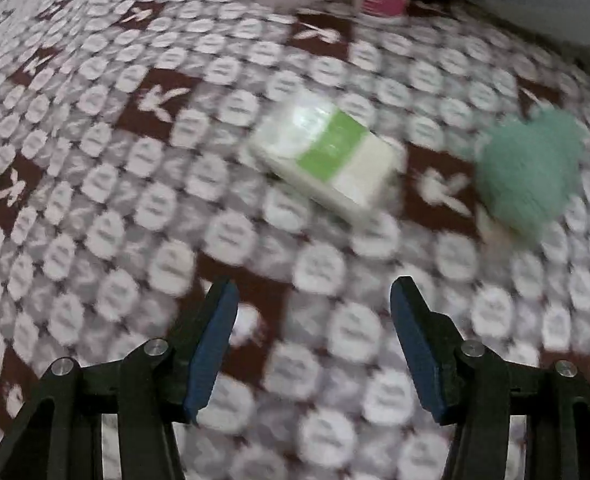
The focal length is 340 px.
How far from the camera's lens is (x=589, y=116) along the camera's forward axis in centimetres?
19.9

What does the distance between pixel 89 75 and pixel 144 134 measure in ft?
0.353

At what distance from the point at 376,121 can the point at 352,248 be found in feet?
0.300

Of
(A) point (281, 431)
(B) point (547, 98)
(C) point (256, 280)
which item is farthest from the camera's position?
(B) point (547, 98)

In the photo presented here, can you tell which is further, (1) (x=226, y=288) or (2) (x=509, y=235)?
(2) (x=509, y=235)

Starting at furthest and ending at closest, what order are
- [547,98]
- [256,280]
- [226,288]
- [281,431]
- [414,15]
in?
[414,15] > [547,98] > [256,280] > [281,431] > [226,288]

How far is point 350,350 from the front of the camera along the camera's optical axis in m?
0.157

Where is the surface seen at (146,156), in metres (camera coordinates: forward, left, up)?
(0.196, 0.096, 0.051)

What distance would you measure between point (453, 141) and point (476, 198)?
1.78 inches

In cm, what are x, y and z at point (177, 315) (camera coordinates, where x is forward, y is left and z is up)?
(16.1, 6.0, -3.9)

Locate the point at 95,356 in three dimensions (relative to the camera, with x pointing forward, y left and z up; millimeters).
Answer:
(148, 105, -64)

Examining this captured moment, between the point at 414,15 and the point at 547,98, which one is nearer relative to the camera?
the point at 547,98

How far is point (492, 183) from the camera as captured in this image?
0.154m

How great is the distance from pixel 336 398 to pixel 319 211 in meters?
0.099

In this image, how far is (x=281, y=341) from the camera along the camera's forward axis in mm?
159

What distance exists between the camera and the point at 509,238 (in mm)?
148

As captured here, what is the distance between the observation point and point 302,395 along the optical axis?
0.147 metres

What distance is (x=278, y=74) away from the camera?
0.216m

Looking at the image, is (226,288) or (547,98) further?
(547,98)

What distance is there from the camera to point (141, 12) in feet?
0.879

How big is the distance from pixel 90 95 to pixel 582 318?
39.2cm

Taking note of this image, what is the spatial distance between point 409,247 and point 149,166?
0.162 m

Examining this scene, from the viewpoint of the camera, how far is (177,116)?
0.205 metres
